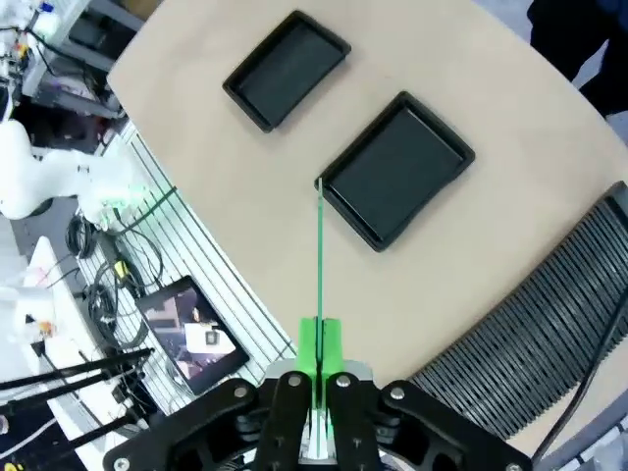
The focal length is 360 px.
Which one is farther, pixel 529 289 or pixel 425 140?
pixel 425 140

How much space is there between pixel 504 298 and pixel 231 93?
1.742 feet

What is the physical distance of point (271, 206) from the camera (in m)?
0.555

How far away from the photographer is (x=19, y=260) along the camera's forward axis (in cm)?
238.8

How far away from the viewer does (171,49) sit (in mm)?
633

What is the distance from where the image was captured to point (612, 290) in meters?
0.355

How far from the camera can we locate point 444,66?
45.2 cm

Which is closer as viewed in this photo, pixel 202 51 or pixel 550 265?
pixel 550 265

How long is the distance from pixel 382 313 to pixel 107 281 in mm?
796

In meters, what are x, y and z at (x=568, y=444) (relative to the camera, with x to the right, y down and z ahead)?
(1.137, 0.890, 1.074)

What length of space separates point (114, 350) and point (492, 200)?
1001 millimetres

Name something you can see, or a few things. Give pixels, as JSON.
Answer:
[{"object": "BCB", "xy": [320, 265]}]

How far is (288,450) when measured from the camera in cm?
8.1

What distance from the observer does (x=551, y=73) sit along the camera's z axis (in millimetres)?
393

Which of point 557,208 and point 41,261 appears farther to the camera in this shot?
point 41,261

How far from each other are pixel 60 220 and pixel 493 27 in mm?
2853

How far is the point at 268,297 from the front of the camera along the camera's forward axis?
22.04 inches

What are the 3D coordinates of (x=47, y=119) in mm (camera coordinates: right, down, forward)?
(-1965, -931, 1941)
